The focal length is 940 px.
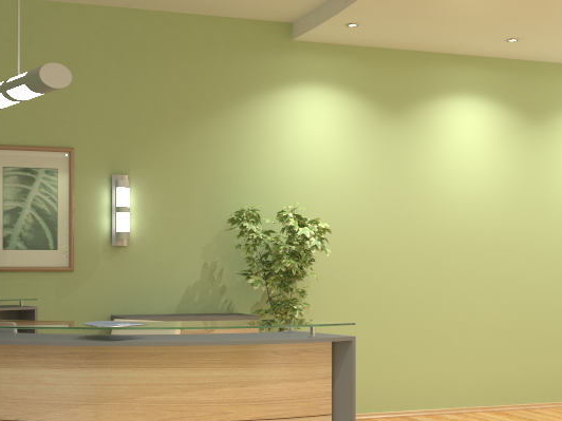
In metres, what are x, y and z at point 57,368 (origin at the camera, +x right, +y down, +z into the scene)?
(-0.93, 0.66, 3.83)

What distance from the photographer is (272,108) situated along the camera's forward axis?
822 cm

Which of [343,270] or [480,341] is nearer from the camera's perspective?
[343,270]

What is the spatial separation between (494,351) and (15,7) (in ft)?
17.6

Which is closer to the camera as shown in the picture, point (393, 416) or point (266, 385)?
point (266, 385)

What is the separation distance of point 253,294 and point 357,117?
1.87m

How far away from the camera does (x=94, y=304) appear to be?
746cm

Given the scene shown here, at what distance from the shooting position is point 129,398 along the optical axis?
12.6 ft

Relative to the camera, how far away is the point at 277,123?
8232 mm

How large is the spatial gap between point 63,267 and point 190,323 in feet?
11.7

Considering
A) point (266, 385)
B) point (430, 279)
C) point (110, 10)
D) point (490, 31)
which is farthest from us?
point (430, 279)

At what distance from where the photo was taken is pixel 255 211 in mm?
7856

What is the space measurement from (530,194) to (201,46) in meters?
3.57

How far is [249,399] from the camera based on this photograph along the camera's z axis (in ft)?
13.0

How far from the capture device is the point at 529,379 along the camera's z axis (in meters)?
9.23

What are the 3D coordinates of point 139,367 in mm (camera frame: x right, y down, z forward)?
(-587, 657, 3849)

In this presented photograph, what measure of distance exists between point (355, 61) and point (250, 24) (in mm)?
1045

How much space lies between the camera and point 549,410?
911 cm

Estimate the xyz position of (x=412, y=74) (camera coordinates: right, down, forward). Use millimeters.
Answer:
(1188, -1239, 8835)

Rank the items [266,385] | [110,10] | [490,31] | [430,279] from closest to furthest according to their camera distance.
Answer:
[266,385], [110,10], [490,31], [430,279]

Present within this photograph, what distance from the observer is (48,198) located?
7.35 meters

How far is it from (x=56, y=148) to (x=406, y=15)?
295cm

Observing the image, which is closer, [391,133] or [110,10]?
[110,10]
